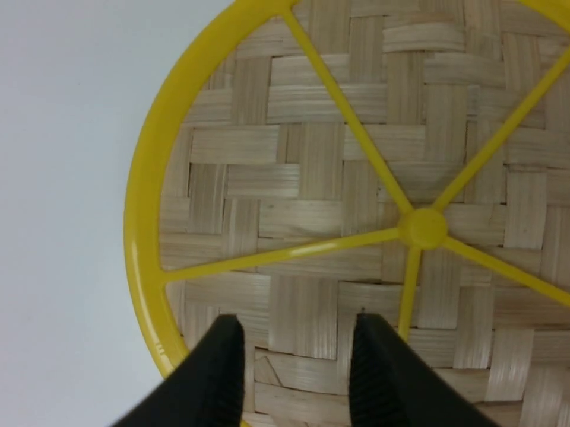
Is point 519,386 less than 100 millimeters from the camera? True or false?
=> false
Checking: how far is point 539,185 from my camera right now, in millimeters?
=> The depth is 193 millimeters.
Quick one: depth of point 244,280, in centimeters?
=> It's roughly 19.8 centimeters from the lens.
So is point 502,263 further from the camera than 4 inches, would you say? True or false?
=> true
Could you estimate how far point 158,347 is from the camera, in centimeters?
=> It's 20.3 centimeters away.
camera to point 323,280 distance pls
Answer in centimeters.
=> Close to 19.2 centimeters.
